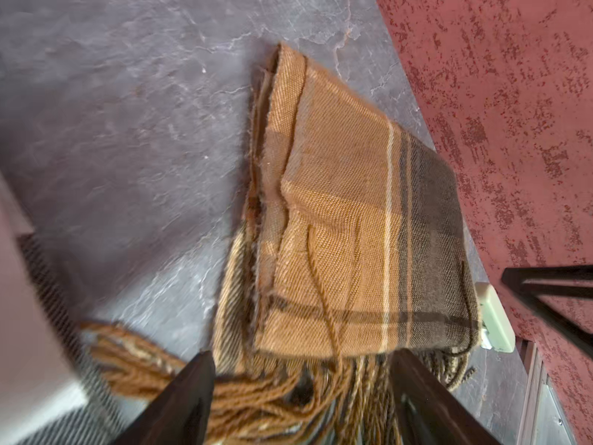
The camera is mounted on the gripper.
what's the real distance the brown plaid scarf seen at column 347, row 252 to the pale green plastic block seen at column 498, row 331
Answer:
10.5 inches
